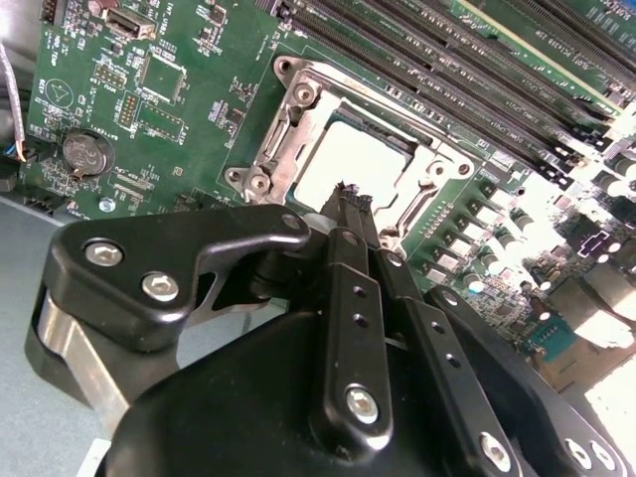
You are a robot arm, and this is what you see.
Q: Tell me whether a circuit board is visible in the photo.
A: Yes, a green circuit board is visible.
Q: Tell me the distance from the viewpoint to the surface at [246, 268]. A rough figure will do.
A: The distance from the camera to the surface at [246, 268] is 11 cm.
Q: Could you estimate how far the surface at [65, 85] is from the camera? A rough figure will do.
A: The range from the camera to the surface at [65, 85] is 17 cm.
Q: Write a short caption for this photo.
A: Black robotic hand reaching over a computer motherboard
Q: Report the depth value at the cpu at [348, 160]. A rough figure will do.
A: From the lens, the cpu at [348, 160] is about 18 cm away.
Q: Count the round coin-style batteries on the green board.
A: One battery
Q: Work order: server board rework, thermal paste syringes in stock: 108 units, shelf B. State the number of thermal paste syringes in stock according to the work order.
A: The work order lists 108 units of thermal paste syringes in stock.
